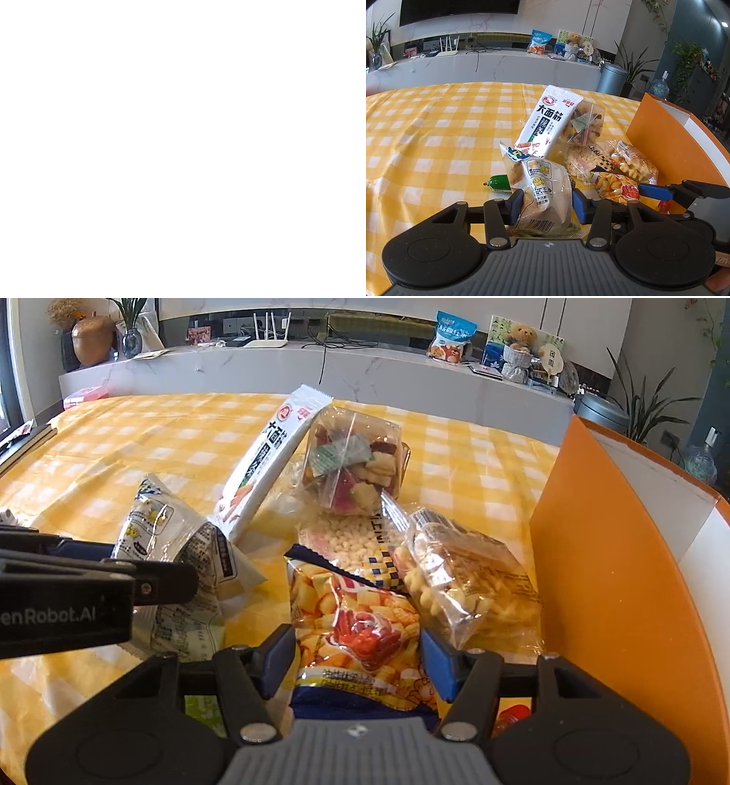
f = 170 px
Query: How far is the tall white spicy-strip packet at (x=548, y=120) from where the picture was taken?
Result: Along the camera's viewing axis, the tall white spicy-strip packet at (x=548, y=120) is 23.7 centimetres out.
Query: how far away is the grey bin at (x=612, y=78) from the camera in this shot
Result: Looking through the camera, the grey bin at (x=612, y=78) is about 141.2 centimetres away.
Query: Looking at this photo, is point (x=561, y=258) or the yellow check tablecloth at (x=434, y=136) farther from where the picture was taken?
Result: Of point (x=561, y=258) and the yellow check tablecloth at (x=434, y=136), the one farther from the camera is the yellow check tablecloth at (x=434, y=136).
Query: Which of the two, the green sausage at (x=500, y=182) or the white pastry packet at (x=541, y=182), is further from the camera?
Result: Comparing how far the green sausage at (x=500, y=182) and the white pastry packet at (x=541, y=182) are from the camera, the farther is the green sausage.
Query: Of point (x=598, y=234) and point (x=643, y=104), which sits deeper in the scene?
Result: Comparing how far point (x=598, y=234) and point (x=643, y=104) are from the camera, the farther is point (x=643, y=104).
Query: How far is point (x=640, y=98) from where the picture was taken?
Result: Seen from the camera, point (x=640, y=98) lies at a depth of 210.8 centimetres.
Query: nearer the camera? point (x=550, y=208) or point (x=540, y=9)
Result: Between point (x=550, y=208) and point (x=540, y=9), the one more in the foreground is point (x=550, y=208).
